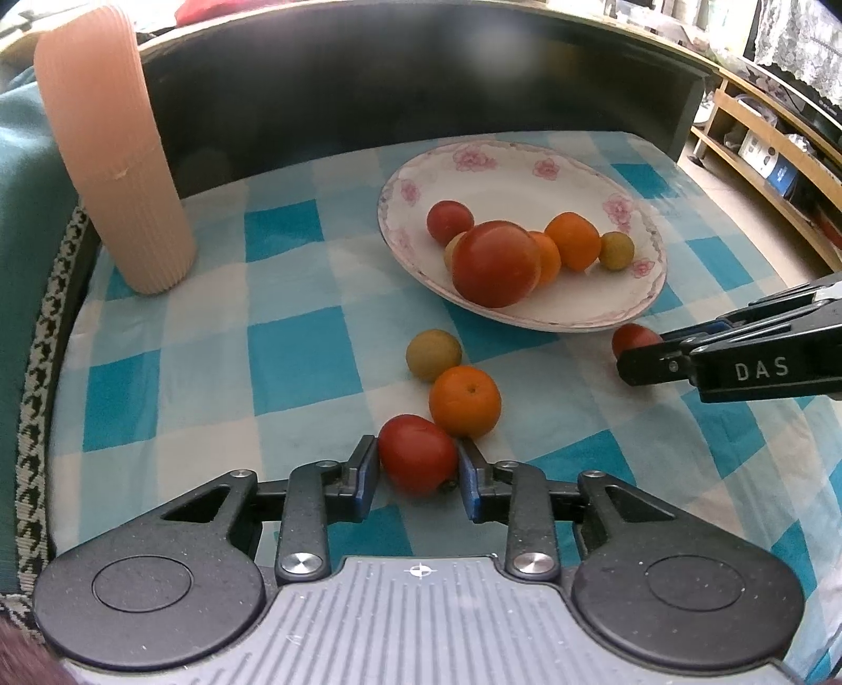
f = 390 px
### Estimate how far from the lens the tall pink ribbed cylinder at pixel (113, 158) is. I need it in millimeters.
133 mm.

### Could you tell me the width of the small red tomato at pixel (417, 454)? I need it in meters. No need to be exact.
0.03 m.

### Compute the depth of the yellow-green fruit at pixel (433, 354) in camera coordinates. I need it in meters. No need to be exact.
0.18 m.

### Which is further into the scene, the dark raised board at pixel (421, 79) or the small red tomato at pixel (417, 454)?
The dark raised board.

